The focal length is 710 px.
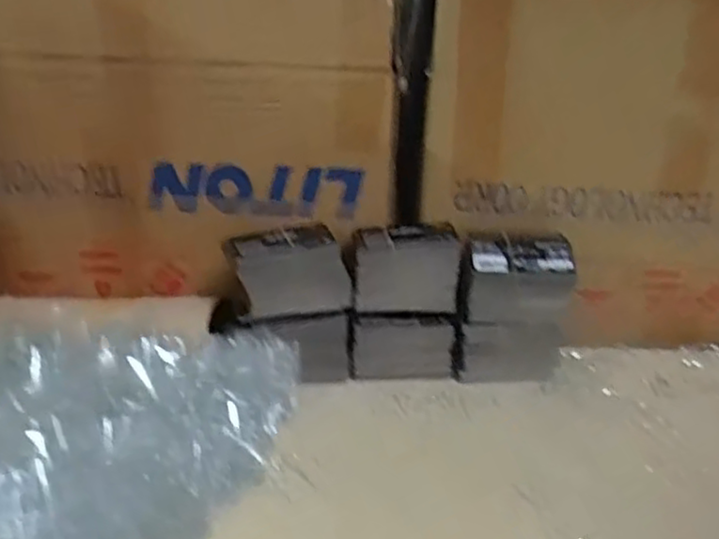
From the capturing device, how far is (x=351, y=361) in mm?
726

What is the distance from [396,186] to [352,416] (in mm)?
250

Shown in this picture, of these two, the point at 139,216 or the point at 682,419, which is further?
the point at 139,216

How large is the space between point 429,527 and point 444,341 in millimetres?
216

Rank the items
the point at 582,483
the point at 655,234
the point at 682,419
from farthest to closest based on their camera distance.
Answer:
the point at 655,234
the point at 682,419
the point at 582,483

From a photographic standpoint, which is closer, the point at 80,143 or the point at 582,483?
the point at 582,483

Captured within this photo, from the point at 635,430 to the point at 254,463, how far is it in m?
0.36

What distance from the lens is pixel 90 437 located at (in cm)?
55.8

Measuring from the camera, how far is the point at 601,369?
77.9cm

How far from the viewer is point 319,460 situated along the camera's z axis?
0.62m

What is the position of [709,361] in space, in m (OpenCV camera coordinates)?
(0.390, 0.102, 0.771)

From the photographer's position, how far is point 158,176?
0.75 metres

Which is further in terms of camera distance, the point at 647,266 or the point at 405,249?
the point at 647,266

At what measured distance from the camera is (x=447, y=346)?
2.407 ft

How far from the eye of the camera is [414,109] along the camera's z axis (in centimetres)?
73.1

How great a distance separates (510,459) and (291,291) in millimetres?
256

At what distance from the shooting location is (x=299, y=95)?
0.71 metres

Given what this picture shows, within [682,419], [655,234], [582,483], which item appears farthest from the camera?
[655,234]

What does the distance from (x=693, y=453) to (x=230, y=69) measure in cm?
56.8

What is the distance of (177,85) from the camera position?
0.70m

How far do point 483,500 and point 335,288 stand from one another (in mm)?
243

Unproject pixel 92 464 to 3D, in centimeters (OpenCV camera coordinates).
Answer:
(-19.4, 14.2, 53.3)

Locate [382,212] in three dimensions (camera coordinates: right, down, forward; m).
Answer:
(0.024, -0.060, 0.755)
